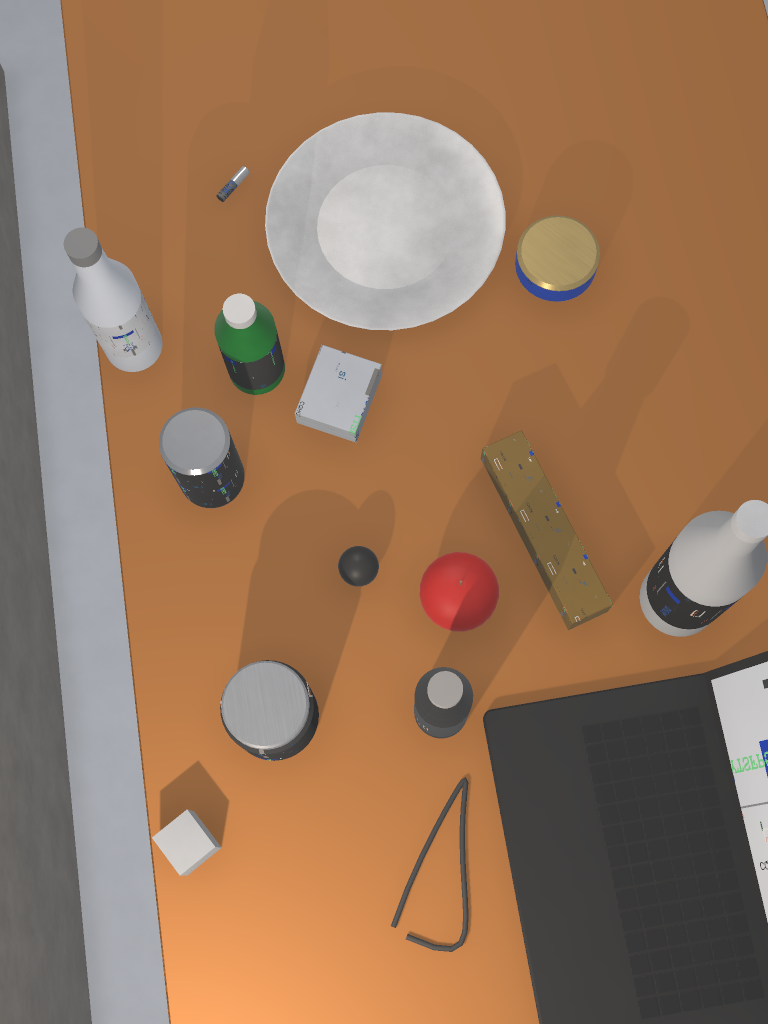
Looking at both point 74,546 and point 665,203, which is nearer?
point 665,203

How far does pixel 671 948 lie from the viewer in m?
1.201

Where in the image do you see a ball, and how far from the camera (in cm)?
(358, 566), 127.1 cm

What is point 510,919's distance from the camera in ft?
4.007

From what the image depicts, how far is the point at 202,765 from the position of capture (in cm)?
126.3

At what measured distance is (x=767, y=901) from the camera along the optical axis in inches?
47.07

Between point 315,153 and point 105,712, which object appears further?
point 105,712

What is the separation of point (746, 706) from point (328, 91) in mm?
788

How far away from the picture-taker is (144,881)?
2.069 meters

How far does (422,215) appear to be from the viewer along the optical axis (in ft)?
4.617

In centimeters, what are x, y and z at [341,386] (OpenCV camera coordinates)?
(-4.3, -12.6, 132.9)

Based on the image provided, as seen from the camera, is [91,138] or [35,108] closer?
[91,138]

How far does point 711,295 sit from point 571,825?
564 millimetres

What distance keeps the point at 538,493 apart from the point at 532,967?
1.444 feet

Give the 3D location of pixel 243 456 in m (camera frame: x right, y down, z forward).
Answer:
(-0.143, -0.056, 1.344)

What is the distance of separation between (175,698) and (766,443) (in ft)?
2.103

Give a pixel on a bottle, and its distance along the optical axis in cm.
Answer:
(112,304), 122.6 cm

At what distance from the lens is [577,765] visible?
124.5 cm

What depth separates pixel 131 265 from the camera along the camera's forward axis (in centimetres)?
140.2
